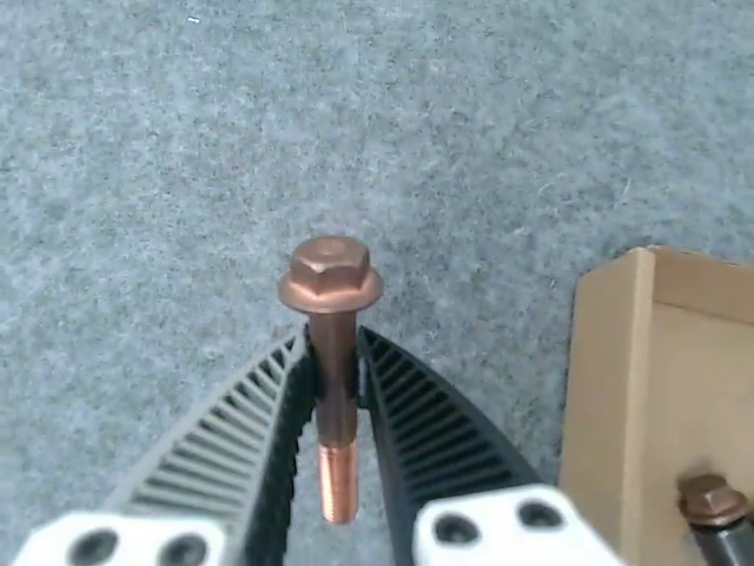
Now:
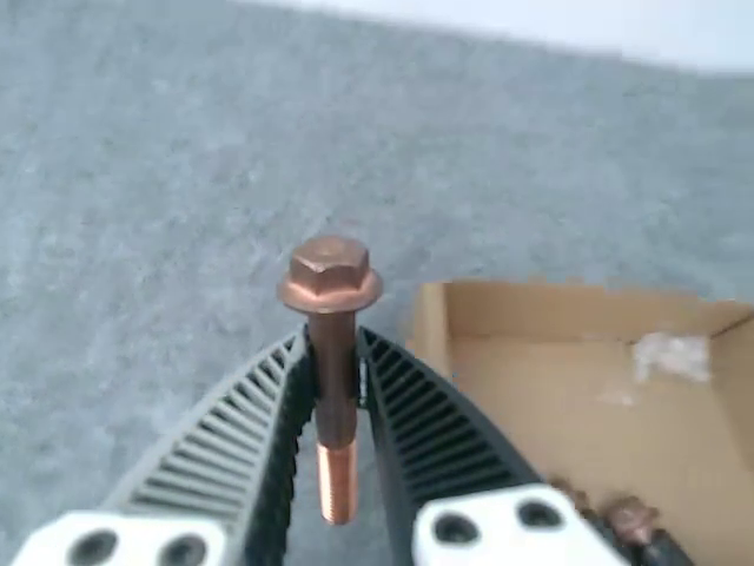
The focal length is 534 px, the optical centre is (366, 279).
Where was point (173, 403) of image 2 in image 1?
hidden
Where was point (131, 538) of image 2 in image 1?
on the gripper
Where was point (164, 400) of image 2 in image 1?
hidden
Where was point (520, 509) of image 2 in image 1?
on the gripper
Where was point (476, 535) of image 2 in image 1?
on the gripper
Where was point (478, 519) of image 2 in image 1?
on the gripper
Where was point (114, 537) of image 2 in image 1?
on the gripper
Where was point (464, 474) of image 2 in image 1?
on the gripper
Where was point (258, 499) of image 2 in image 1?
on the gripper
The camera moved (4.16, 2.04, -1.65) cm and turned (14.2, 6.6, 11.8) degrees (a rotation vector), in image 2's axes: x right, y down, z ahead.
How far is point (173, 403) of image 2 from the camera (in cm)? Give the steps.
In image 1: hidden, so can't triangulate
Depth by eye ≈ 22.4 cm
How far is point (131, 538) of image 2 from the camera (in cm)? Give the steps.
In image 1: it moves with the camera, so can't triangulate
Depth by eye ≈ 6.9 cm
